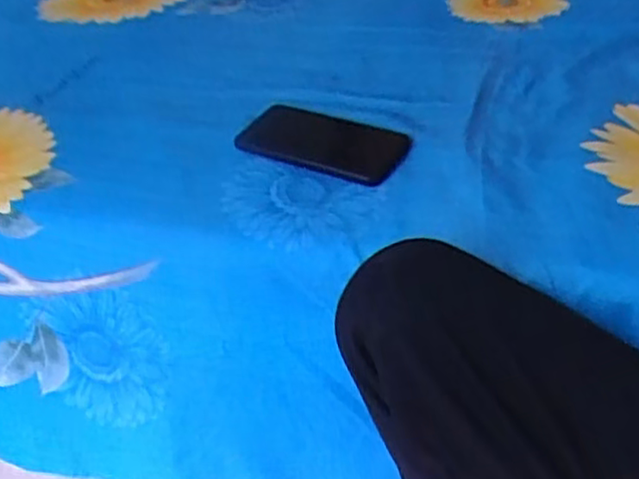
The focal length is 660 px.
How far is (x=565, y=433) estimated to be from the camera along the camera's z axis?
402mm

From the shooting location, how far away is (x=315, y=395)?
1.877ft

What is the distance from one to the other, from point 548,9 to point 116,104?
0.53 meters

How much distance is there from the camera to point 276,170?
0.59 metres

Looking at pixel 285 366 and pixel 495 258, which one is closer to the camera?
pixel 495 258

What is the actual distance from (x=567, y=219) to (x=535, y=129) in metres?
0.12

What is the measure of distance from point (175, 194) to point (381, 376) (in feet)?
0.90

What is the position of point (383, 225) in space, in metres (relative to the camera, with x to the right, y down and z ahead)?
(0.050, -0.011, 0.520)

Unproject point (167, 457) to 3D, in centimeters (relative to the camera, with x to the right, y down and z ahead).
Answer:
(-14.2, 20.4, 62.9)

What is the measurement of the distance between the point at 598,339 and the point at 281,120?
35.4cm

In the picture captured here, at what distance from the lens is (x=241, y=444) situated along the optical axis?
0.61 meters

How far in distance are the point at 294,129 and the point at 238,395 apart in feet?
0.82

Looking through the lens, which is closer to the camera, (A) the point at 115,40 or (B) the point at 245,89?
(B) the point at 245,89

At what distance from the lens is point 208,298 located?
552mm

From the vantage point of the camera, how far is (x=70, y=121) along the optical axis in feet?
2.33

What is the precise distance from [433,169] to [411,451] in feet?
0.78

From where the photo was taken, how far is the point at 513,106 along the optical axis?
24.32 inches

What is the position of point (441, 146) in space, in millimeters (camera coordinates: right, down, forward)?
(108, -81, 578)

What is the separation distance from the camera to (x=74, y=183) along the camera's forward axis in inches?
24.60

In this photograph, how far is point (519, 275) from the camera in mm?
464

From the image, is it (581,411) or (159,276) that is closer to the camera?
(581,411)

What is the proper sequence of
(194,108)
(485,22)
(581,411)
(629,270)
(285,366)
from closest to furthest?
(581,411)
(629,270)
(285,366)
(194,108)
(485,22)

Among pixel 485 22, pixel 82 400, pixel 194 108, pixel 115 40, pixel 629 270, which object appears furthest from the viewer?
pixel 115 40
